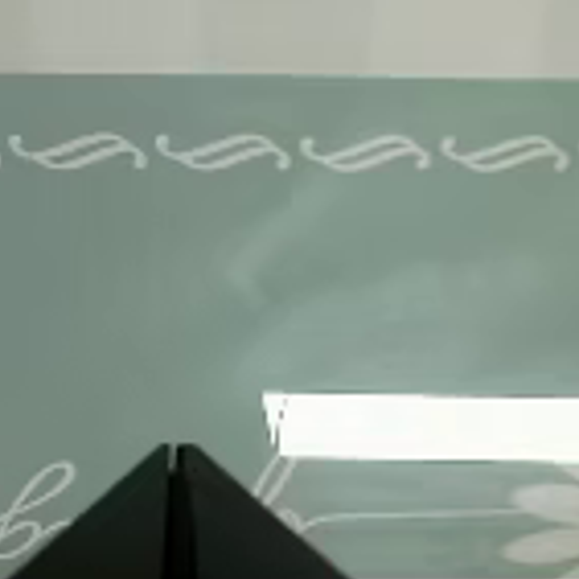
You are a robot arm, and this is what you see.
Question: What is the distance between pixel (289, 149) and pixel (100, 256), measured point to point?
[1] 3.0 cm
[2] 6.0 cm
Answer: 2

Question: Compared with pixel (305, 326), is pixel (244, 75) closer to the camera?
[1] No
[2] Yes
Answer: 2

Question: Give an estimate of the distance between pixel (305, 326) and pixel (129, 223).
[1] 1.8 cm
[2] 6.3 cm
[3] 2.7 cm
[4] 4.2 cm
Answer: 2

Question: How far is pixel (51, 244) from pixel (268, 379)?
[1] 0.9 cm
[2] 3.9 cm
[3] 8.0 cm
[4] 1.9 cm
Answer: 3

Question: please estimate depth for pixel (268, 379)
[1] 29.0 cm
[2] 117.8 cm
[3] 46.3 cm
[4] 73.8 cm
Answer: 1

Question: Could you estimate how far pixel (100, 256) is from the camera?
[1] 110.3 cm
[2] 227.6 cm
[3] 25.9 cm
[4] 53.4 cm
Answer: 3

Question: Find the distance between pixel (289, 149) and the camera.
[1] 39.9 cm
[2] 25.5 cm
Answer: 2

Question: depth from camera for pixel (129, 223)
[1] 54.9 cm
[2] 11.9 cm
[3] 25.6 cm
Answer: 3

